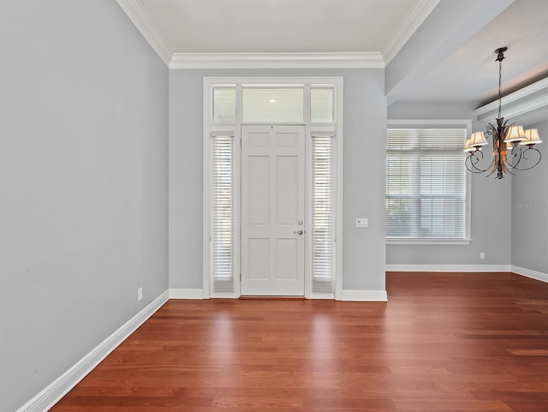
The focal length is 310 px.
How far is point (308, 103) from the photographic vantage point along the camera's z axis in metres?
4.07

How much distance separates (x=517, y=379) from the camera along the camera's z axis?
2.26 m

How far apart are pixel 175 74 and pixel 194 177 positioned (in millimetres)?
1388

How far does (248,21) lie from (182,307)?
334 cm

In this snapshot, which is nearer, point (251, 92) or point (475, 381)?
point (475, 381)

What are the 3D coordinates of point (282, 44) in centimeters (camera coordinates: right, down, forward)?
(11, -195, 371)

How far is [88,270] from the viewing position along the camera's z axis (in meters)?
2.31

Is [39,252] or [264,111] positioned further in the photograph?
[264,111]

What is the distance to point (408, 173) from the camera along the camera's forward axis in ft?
18.7

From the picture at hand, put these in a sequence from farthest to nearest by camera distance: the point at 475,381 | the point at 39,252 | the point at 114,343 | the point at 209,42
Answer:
the point at 209,42 → the point at 114,343 → the point at 475,381 → the point at 39,252

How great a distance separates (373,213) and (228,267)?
81.6 inches

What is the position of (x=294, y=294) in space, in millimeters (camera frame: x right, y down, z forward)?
(281, 1182, 4113)

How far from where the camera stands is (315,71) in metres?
4.03

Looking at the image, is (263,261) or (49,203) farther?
(263,261)

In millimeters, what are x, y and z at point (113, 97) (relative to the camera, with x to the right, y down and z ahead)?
(-1398, -947, 2672)

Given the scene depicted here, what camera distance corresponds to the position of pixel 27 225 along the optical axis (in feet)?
5.70

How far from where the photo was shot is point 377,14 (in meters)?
3.13

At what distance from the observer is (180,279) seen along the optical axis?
4.09 metres

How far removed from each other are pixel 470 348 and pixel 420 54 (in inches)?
110

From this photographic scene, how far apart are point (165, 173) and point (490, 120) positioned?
5.63m

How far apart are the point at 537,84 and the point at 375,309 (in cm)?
386

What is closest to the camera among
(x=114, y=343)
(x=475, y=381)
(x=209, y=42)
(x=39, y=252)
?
(x=39, y=252)

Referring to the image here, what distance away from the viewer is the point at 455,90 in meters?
5.03
